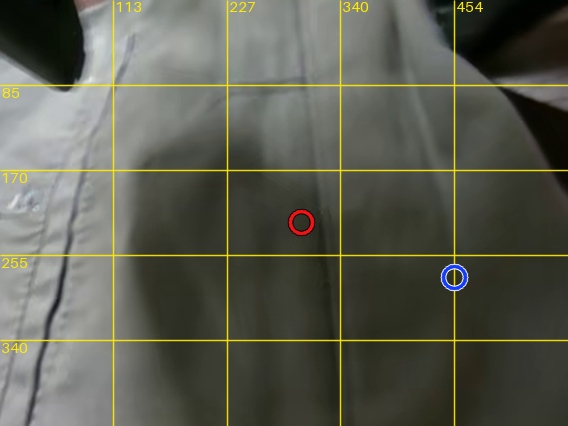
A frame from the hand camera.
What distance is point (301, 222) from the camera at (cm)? 8.5 cm
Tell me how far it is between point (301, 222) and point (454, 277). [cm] 2.9 cm
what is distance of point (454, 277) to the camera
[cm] 6.8 cm
